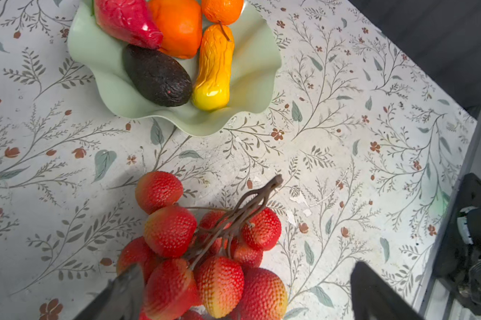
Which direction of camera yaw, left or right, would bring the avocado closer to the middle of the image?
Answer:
Left.
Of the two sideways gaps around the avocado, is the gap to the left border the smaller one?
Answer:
Yes.
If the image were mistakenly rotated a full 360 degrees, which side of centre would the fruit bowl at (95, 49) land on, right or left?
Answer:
Left.
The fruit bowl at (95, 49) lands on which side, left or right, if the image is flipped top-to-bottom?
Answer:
Left.
